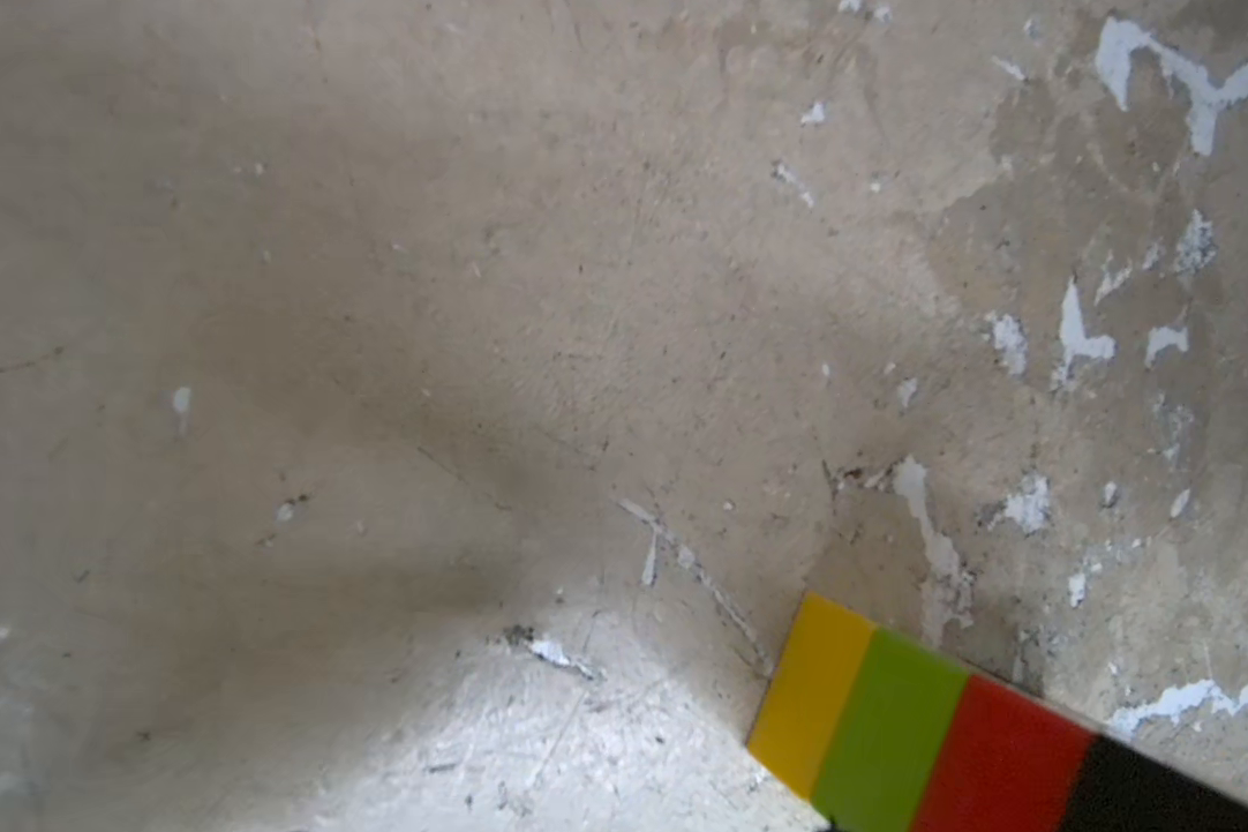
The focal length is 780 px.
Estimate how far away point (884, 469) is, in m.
0.156
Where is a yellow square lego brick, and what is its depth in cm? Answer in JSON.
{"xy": [828, 639], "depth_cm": 14.1}
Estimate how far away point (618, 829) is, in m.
0.143
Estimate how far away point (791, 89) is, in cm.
13.8
